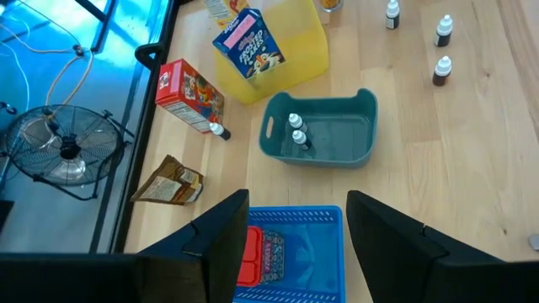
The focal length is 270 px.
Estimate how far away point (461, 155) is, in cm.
33.4
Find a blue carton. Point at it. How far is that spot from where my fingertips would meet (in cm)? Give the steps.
Where the fingertips would meet: at (297, 201), depth ≈ 11.0 cm
Blue carton: at (246, 43), depth ≈ 39.6 cm
Ahead = object depth - fingertip depth = 39.6 - 11.0 = 28.6 cm
Right of the fingertips ≈ -4.7 cm
Down from the fingertips ≈ -18.1 cm
Distance = √(ahead² + right² + down²) = √(28.6² + (-4.7)² + (-18.1)²) = 34.2 cm
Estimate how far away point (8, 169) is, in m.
2.41
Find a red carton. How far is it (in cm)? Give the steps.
Location: (188, 96)
Opposite edges: (160, 72), (214, 121)
Apparent span = √((214 - 160)² + (121 - 72)²) = 73 px
Real span ≈ 11.5 cm
Distance = focal length · real span / apparent span = 270 · 11.5 / 73 = 42.5 cm
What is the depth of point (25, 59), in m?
3.07
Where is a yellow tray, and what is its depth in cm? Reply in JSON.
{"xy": [290, 17], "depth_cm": 47.9}
